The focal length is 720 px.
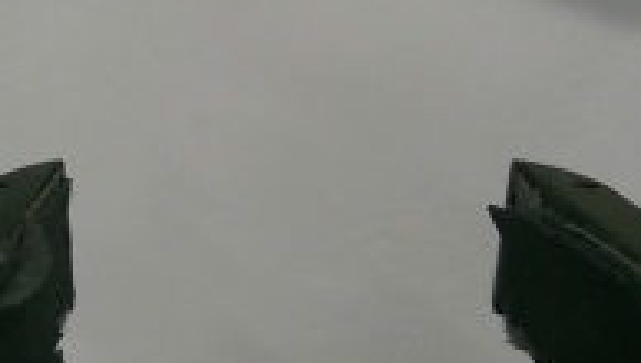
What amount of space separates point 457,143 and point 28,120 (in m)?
0.122

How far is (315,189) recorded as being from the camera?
0.622ft

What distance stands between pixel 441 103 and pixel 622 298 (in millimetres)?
130

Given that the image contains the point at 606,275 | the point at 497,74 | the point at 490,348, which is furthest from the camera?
the point at 497,74

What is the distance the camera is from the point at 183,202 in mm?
187

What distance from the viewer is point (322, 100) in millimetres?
205

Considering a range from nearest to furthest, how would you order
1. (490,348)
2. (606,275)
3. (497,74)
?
(606,275)
(490,348)
(497,74)

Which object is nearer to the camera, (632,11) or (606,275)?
(606,275)

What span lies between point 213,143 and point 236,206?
0.022 m

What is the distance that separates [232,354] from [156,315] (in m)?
0.021

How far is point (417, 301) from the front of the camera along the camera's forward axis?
17.3 centimetres

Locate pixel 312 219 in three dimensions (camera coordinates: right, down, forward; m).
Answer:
(-0.003, 0.010, 0.185)

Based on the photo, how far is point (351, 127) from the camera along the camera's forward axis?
201mm

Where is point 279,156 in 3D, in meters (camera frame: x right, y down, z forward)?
(-0.012, -0.007, 0.195)

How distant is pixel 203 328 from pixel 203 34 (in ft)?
0.315

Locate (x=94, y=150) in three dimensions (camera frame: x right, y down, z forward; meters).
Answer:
(-0.064, -0.009, 0.197)

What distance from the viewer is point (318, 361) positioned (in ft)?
0.542

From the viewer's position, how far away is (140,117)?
203 millimetres

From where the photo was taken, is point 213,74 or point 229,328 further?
point 213,74

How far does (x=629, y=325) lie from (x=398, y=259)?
0.102 meters

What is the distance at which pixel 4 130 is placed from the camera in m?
0.201

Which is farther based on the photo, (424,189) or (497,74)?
(497,74)

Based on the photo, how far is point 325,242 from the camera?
18.1cm
